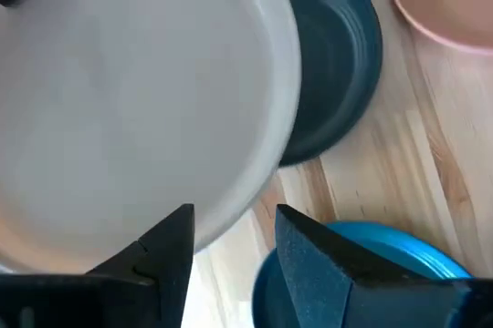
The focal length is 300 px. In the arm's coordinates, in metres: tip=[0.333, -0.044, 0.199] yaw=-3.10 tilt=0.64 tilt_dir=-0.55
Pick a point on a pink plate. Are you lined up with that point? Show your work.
Pink plate: at (458, 22)
Going straight down, the gripper lands at: (336, 184)
Offset right in the image ≈ 0.093 m
Offset up in the image ≈ 0.131 m
Image right, in the arm's axes = (cos(yaw), sin(yaw)) = (cos(-3.10), sin(-3.10)) = (-0.999, -0.042)
Image up, in the arm's axes = (-sin(yaw), cos(yaw)) = (0.042, -0.999)
Move = offset right × image right + offset up × image up = 0.093 × (-0.999, -0.042) + 0.131 × (0.042, -0.999) = (-0.087, -0.135) m
New position = tip + move = (0.333, -0.044) + (-0.087, -0.135) = (0.246, -0.179) m
Distance to move = √((-0.087)² + (-0.135)²) = 0.161 m
Lined up (within 0.02 m)? 0.161 ≥ 0.02, so no
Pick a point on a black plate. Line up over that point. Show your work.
Black plate: at (339, 26)
Going straight down, the gripper lands at: (336, 184)
Offset right in the image ≈ 0.006 m
Offset up in the image ≈ 0.146 m
Image right, in the arm's axes = (cos(yaw), sin(yaw)) = (cos(-3.10), sin(-3.10)) = (-0.999, -0.042)
Image up, in the arm's axes = (-sin(yaw), cos(yaw)) = (0.042, -0.999)
Move = offset right × image right + offset up × image up = 0.006 × (-0.999, -0.042) + 0.146 × (0.042, -0.999) = (0.000, -0.146) m
New position = tip + move = (0.333, -0.044) + (0.000, -0.146) = (0.333, -0.190) m
Distance to move = √(0.000² + (-0.146)²) = 0.146 m
Lined up before the move (within 0.02 m)? 0.146 ≥ 0.02, so no
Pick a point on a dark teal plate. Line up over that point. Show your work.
Dark teal plate: at (393, 244)
Going straight down, the gripper lands at: (336, 184)
Offset right in the image ≈ 0.049 m
Offset up in the image ≈ -0.048 m
Image right, in the arm's axes = (cos(yaw), sin(yaw)) = (cos(-3.10), sin(-3.10)) = (-0.999, -0.042)
Image up, in the arm's axes = (-sin(yaw), cos(yaw)) = (0.042, -0.999)
Move = offset right × image right + offset up × image up = 0.049 × (-0.999, -0.042) + (-0.048) × (0.042, -0.999) = (-0.051, 0.046) m
New position = tip + move = (0.333, -0.044) + (-0.051, 0.046) = (0.282, 0.002) m
Distance to move = √((-0.051)² + 0.046²) = 0.069 m
Lined up before the move (within 0.02 m)? 0.069 ≥ 0.02, so no
